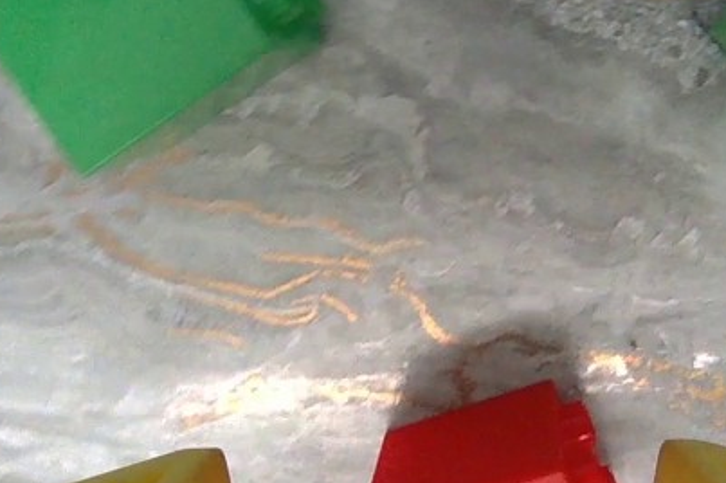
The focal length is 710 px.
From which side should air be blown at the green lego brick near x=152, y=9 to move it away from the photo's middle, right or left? right
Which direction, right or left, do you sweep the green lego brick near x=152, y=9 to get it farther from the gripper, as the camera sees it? left
